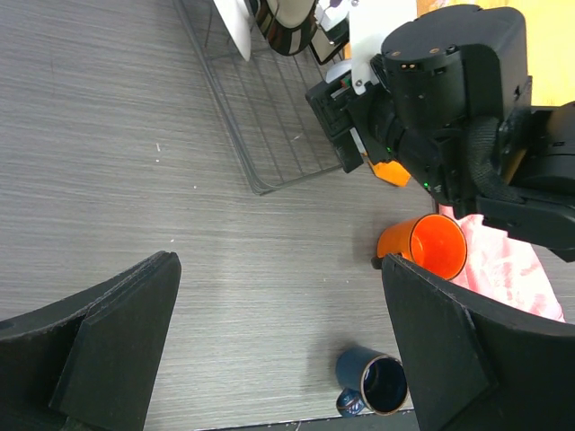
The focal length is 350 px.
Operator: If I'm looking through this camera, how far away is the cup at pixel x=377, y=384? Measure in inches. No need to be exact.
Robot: 17 inches
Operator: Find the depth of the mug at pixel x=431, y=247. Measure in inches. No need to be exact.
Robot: 20 inches
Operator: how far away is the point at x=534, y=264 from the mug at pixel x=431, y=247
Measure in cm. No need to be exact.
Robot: 20 centimetres
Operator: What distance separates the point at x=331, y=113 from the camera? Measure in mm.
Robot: 317 millimetres
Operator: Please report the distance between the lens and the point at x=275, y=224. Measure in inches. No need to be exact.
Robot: 19 inches
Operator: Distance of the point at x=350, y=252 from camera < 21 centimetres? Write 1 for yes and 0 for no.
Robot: 0
